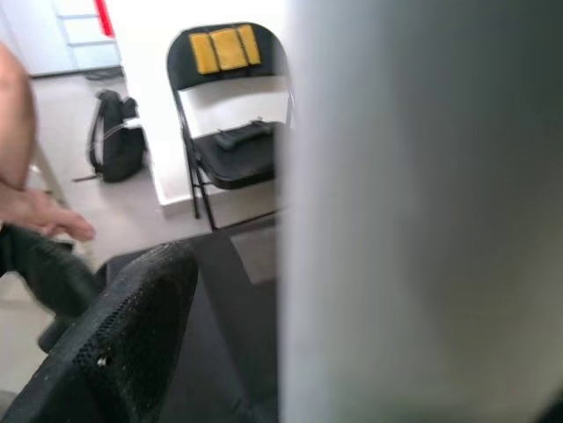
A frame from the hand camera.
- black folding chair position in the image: <224, 132>
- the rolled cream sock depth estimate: not in frame
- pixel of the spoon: no spoon in view
